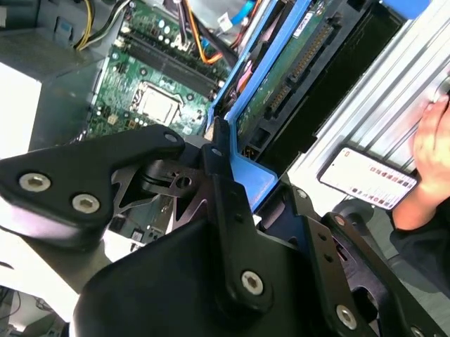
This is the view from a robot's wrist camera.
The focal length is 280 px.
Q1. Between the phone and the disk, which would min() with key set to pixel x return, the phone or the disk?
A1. the disk

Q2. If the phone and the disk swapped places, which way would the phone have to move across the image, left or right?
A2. left

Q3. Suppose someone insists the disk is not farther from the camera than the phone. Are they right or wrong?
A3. right

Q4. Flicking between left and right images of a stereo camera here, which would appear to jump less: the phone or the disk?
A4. the phone

